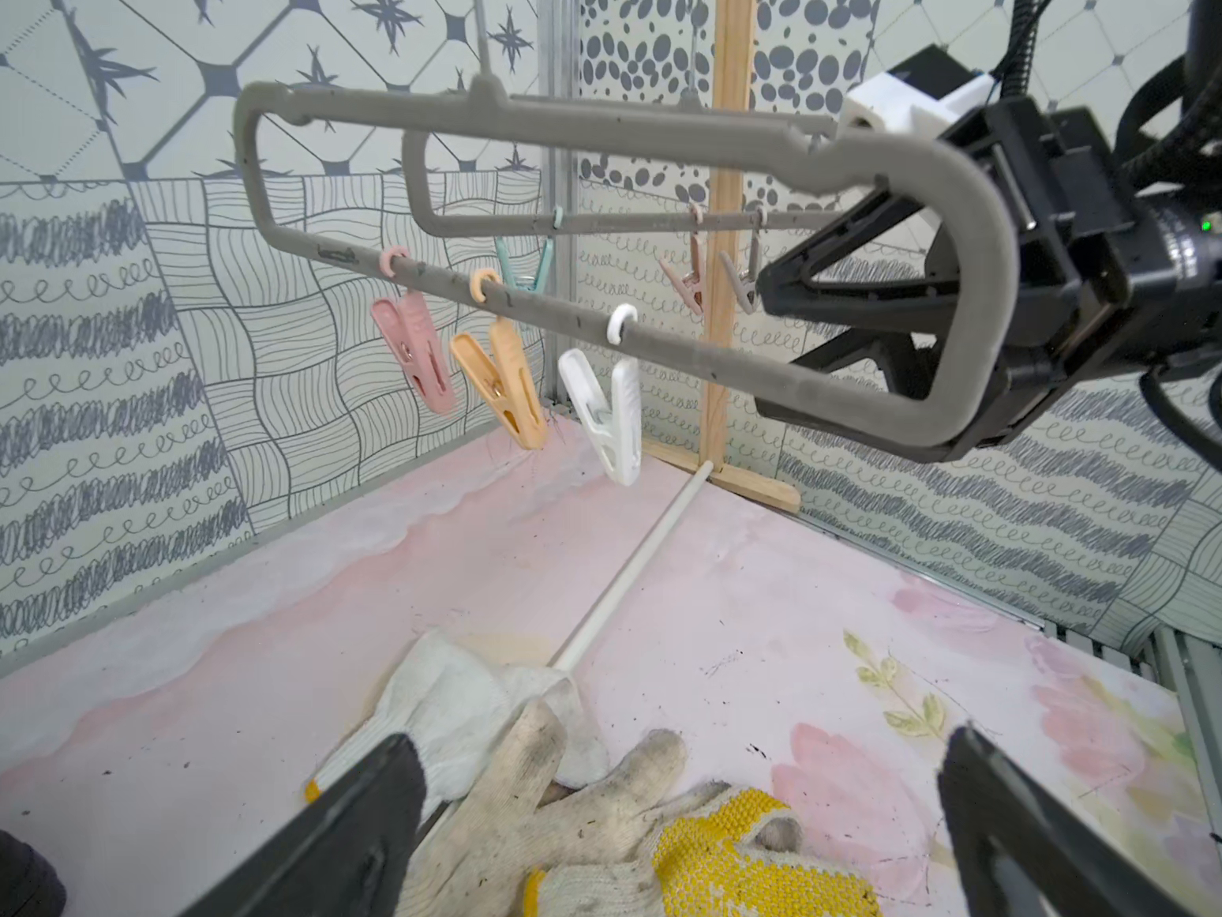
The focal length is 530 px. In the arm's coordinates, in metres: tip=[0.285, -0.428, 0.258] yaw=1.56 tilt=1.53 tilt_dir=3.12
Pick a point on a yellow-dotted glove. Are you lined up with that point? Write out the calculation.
Yellow-dotted glove: pixel (752, 886)
Where the gripper would land if lowered straight down: below the picture
Gap right in the picture ~ 0.054 m
Gap up in the picture ~ 0.079 m
Picture right, in the arm's axes = (cos(yaw), sin(yaw)) = (cos(1.56), sin(1.56)) = (0.011, 1.000)
Picture up, in the arm's axes = (-sin(yaw), cos(yaw)) = (-1.000, 0.011)
Move = gap right * picture right + gap up * picture up = 0.054 * (0.011, 1.000) + 0.079 * (-1.000, 0.011) = (-0.078, 0.055) m
Target = tip + move = (0.285, -0.428) + (-0.078, 0.055) = (0.207, -0.373) m
Length of the move = sqrt((-0.078)**2 + 0.055**2) = 0.095 m
Lined up (within 0.02 m)? 0.095 >= 0.02, so no
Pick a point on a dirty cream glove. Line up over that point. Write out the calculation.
Dirty cream glove: pixel (507, 804)
Where the gripper would land if lowered straight down: below the picture
Gap right in the picture ~ -0.076 m
Gap up in the picture ~ 0.104 m
Picture right, in the arm's axes = (cos(yaw), sin(yaw)) = (cos(1.56), sin(1.56)) = (0.011, 1.000)
Picture up, in the arm's axes = (-sin(yaw), cos(yaw)) = (-1.000, 0.011)
Move = gap right * picture right + gap up * picture up = -0.076 * (0.011, 1.000) + 0.104 * (-1.000, 0.011) = (-0.105, -0.075) m
Target = tip + move = (0.285, -0.428) + (-0.105, -0.075) = (0.180, -0.503) m
Length of the move = sqrt((-0.105)**2 + (-0.075)**2) = 0.129 m
Already lined up (within 0.02 m)? 0.129 >= 0.02, so no
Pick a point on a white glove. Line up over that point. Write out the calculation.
White glove: pixel (451, 712)
Where the gripper would land if lowered straight down: below the picture
Gap right in the picture ~ -0.122 m
Gap up in the picture ~ 0.151 m
Picture right, in the arm's axes = (cos(yaw), sin(yaw)) = (cos(1.56), sin(1.56)) = (0.011, 1.000)
Picture up, in the arm's axes = (-sin(yaw), cos(yaw)) = (-1.000, 0.011)
Move = gap right * picture right + gap up * picture up = -0.122 * (0.011, 1.000) + 0.151 * (-1.000, 0.011) = (-0.152, -0.120) m
Target = tip + move = (0.285, -0.428) + (-0.152, -0.120) = (0.133, -0.548) m
Length of the move = sqrt((-0.152)**2 + (-0.120)**2) = 0.194 m
Already lined up (within 0.02 m)? 0.194 >= 0.02, so no
